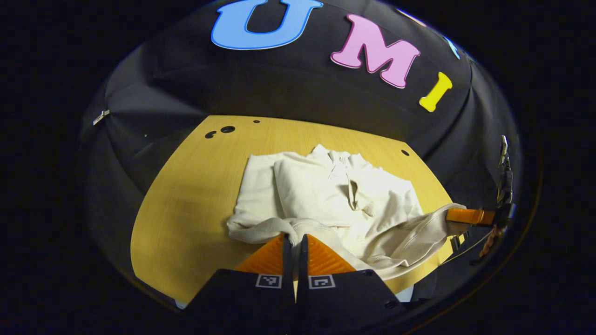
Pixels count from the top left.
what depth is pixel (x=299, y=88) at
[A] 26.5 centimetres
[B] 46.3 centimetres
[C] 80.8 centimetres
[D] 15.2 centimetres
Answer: B
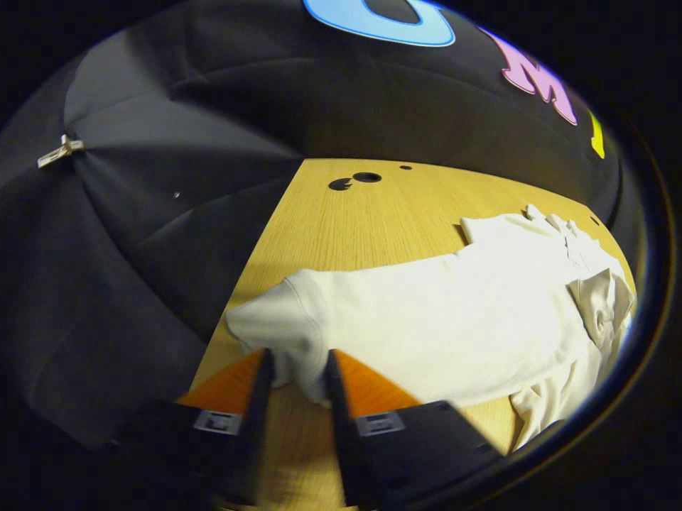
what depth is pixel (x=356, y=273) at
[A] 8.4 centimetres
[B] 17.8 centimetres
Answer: B
